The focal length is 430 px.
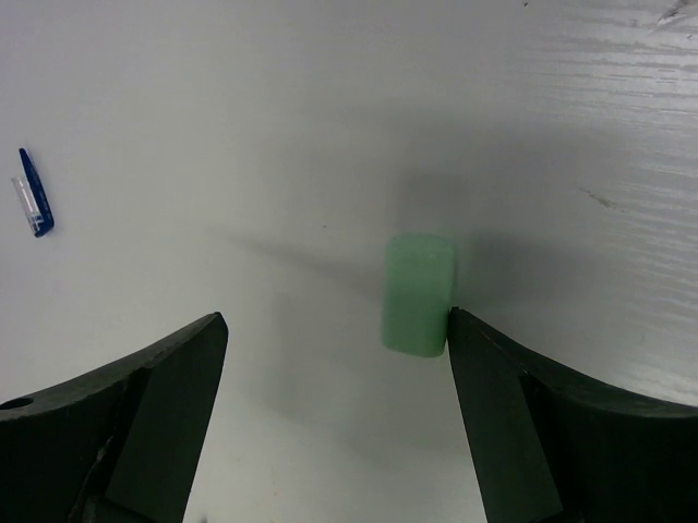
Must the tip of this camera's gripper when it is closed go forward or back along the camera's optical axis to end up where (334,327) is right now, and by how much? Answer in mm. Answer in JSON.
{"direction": "forward", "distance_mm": 31}

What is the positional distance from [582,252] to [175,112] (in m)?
0.17

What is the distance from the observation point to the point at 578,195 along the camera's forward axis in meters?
0.13

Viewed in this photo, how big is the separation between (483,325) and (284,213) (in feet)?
0.30

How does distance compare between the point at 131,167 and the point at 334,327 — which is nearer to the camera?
the point at 334,327

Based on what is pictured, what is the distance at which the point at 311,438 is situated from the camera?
204 mm

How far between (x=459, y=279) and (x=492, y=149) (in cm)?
4.4

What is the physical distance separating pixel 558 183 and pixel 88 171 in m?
0.23

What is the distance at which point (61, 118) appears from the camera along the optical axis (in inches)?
8.94

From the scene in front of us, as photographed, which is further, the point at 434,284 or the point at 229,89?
the point at 229,89

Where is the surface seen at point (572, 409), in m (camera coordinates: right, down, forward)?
(0.035, 0.023, 0.067)

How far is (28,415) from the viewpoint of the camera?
0.06 meters

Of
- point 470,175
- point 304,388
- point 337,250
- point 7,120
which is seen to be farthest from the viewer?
point 7,120

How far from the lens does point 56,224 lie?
256mm

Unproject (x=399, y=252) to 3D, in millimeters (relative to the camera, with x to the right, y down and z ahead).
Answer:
(18, -5, 157)

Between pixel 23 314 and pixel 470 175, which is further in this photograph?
pixel 23 314

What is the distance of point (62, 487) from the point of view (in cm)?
6.6

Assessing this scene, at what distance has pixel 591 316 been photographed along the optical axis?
0.13 meters

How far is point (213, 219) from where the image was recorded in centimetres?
19.6

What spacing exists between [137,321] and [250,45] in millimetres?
164

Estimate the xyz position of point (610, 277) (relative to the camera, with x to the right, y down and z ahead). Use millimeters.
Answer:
(78, 4, 128)

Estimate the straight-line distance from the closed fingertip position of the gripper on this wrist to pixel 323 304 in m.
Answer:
0.03

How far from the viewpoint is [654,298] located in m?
0.12

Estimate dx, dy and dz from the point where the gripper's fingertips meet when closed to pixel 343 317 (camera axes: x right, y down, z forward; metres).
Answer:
(0.002, 0.002, 0.028)

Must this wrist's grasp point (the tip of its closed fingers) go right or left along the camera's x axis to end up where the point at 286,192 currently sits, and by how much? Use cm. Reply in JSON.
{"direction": "left", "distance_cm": 2.1}

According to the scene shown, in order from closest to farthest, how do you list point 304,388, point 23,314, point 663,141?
point 663,141
point 304,388
point 23,314

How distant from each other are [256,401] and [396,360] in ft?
0.28
